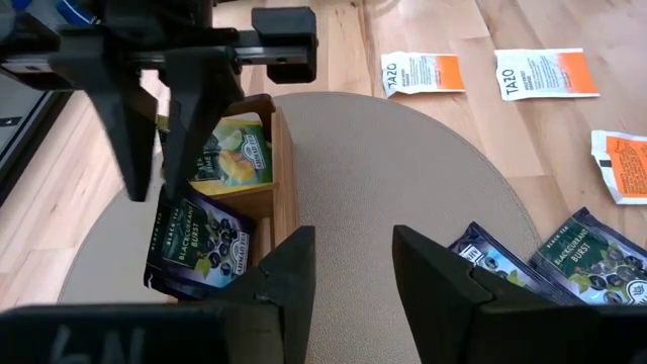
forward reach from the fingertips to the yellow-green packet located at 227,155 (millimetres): 152
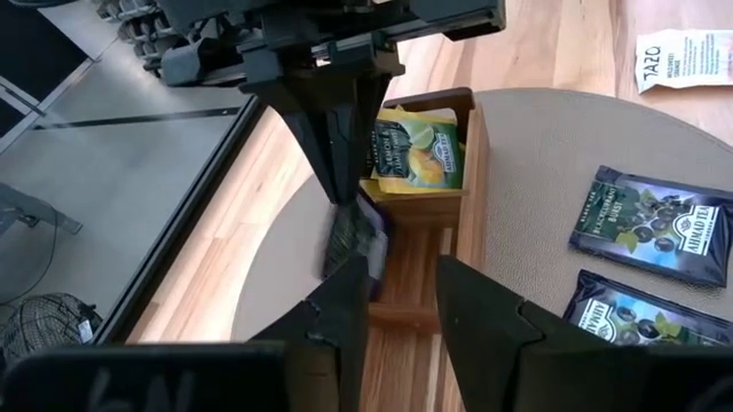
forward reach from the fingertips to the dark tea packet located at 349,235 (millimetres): 100
